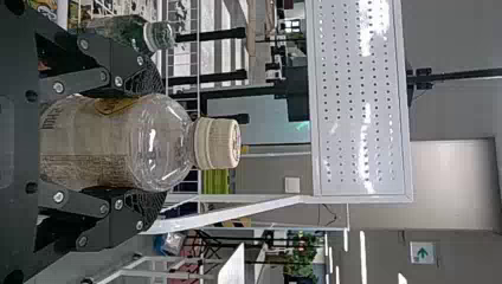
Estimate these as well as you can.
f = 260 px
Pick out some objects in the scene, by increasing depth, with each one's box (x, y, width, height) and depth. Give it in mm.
white perforated metal panel: [307, 0, 105, 202]; 517 mm
green exit sign: [410, 241, 26, 24]; 2704 mm

